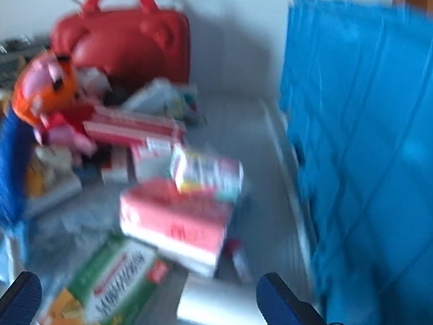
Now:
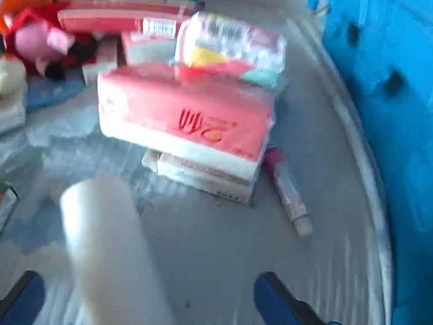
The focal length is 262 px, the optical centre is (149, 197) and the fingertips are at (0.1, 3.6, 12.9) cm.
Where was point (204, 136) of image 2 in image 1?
[185, 238]
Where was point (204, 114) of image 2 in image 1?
[185, 227]
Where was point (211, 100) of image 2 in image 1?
[190, 217]
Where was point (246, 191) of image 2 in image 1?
[211, 270]
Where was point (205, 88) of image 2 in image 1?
[187, 209]
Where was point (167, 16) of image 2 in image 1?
[165, 137]
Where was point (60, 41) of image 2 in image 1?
[85, 145]
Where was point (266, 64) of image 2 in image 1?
[229, 188]
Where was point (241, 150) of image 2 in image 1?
[207, 247]
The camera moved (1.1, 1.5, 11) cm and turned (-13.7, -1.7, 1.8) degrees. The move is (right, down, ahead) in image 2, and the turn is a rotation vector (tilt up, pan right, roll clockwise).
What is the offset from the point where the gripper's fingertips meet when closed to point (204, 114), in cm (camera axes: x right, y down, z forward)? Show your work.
In image 1: (185, 227)
Lens distortion: too large to triangulate
Depth ~ 14.4 cm
Right of the camera ~ 3.2 cm
Down from the camera ~ -4.8 cm
From the fingertips = (right, down, depth) - fingertips = (3.2, -4.8, 14.4) - (0.1, 3.6, 12.9) = (3.1, -8.4, 1.5) cm
Between the fingers? no
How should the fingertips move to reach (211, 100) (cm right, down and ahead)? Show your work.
In image 1: (190, 217)
Lens distortion: too large to triangulate
Depth ~ 14.0 cm
Right of the camera ~ 3.5 cm
Down from the camera ~ -5.6 cm
From the fingertips = (right, down, depth) - fingertips = (3.5, -5.6, 14.0) - (0.1, 3.6, 12.9) = (3.4, -9.2, 1.1) cm
Between the fingers? no
